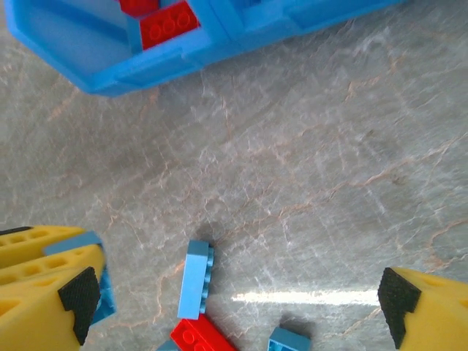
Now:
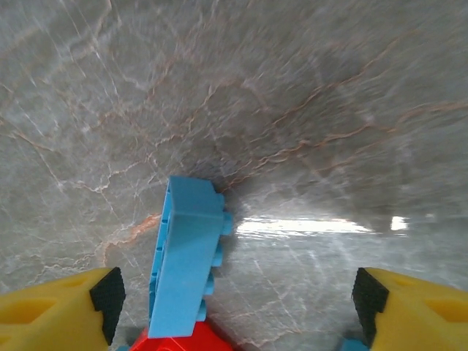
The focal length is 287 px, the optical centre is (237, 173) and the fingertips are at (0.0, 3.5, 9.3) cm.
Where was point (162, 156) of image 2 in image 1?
[187, 230]
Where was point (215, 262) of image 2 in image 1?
[207, 279]
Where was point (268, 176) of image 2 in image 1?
[232, 239]
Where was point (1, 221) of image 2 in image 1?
[111, 266]
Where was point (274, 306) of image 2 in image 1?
[243, 310]
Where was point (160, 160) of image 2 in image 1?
[187, 232]
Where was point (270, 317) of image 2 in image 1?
[242, 317]
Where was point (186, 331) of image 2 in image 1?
[194, 316]
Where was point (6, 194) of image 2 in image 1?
[116, 251]
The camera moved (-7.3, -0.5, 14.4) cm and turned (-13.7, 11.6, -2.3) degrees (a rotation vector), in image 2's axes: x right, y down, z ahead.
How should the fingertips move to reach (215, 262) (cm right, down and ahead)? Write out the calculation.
Same point in image 1: (207, 279)
Lens distortion: small
Corrected for the turn = (207, 279) rotated by (13.7, -11.6, 2.3) degrees = (147, 206)
Disparity in x = 147 − 215 = -68 px
Pixels from centre = 147 − 237 = -90 px
Depth = (focal length × move right − pixels from centre × move ahead) / disparity = (287 × (-7.3) − (-90) × 14.4) / (-68) = (-2095.1 − (-1296)) / (-68) = -799.1 / (-68) = 11.8 cm
Right of the camera = (x − centre x) × depth / focal length = (215 − 237) × 11.8 / 287 = -0.9 cm
Down from the camera = (y − centre y) × depth / focal length = (262 − 173) × 11.8 / 287 = 3.7 cm
From the fingertips = (right, down, depth) − fingertips = (-0.9, 3.7, 11.8) − (0.0, 3.5, 9.3) = (-0.9, 0.2, 2.5) cm
Between the fingers? no
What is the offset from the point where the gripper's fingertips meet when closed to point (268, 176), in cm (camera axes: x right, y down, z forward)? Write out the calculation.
Same point in image 1: (232, 239)
Lens distortion: small
Corrected for the turn = (232, 239) rotated by (13.7, -11.6, 2.3) degrees = (172, 168)
Disparity in x = 172 − 268 = -96 px
Pixels from centre = 172 − 237 = -65 px
Depth = (focal length × move right − pixels from centre × move ahead) / disparity = (287 × (-7.3) − (-65) × 14.4) / (-96) = (-2095.1 − (-936)) / (-96) = -1159.1 / (-96) = 12.1 cm
Right of the camera = (x − centre x) × depth / focal length = (268 − 237) × 12.1 / 287 = 1.3 cm
Down from the camera = (y − centre y) × depth / focal length = (176 − 173) × 12.1 / 287 = 0.1 cm
From the fingertips = (right, down, depth) − fingertips = (1.3, 0.1, 12.1) − (0.0, 3.5, 9.3) = (1.3, -3.4, 2.8) cm
Between the fingers? no
